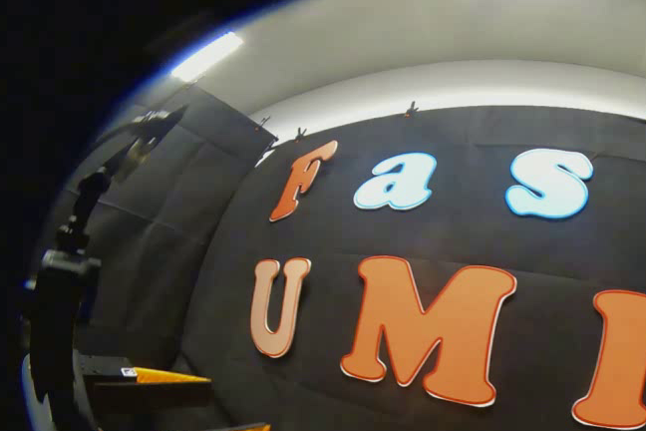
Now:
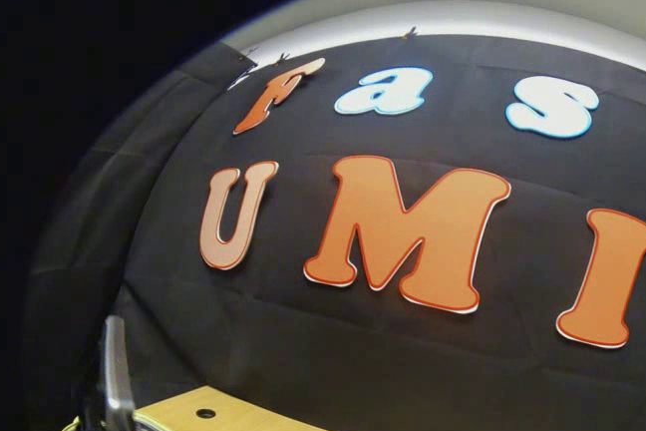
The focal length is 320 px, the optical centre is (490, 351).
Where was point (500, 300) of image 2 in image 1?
[516, 393]
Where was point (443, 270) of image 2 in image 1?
[460, 368]
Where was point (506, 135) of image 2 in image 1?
[509, 222]
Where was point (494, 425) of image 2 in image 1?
out of view
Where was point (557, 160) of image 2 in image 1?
[559, 243]
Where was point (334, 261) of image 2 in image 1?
[366, 359]
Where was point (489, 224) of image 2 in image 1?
[500, 321]
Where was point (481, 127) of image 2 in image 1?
[484, 216]
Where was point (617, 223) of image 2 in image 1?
[625, 304]
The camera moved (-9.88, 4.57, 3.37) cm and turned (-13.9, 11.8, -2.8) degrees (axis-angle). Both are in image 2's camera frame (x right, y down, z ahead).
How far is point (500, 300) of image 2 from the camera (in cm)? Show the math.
In image 1: (516, 393)
Lens distortion: too large to triangulate
Depth by eye ~ 59.6 cm
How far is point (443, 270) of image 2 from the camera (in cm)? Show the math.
In image 1: (460, 368)
Lens distortion: too large to triangulate
Depth by eye ~ 57.3 cm
